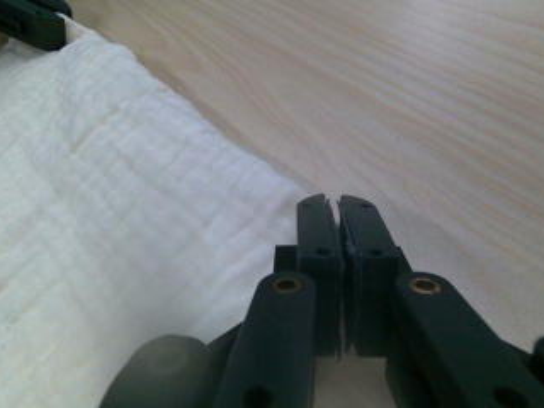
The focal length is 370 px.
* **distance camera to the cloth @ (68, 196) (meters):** 0.15
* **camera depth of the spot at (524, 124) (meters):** 0.11
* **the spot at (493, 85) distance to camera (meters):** 0.12
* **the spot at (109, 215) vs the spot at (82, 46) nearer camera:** spot at (109, 215)
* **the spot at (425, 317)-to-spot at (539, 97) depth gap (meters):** 0.06
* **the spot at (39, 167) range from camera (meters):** 0.17
